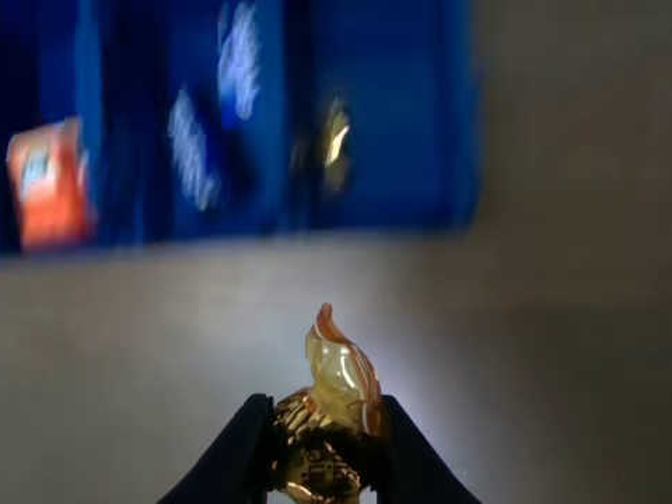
For this image, determine the depth of the point at 394,210. Answer in millimetres. Number only. 300
For this image, determine the depth of the point at 282,252. Answer in millimetres. Number only. 310
For this image, determine the depth of the point at 186,364. Answer in millimetres. Number only. 312
For this image, determine the depth of the point at 238,476. Answer in millimetres. Number only. 61
For this image, determine the depth of the point at 504,322. Answer in millimetres. Number only. 293
For this image, determine the depth of the point at 611,387. Answer in millimetres. Number only. 284
Say whether the point at 452,412 is located less than 200 mm from the camera that shot this. No
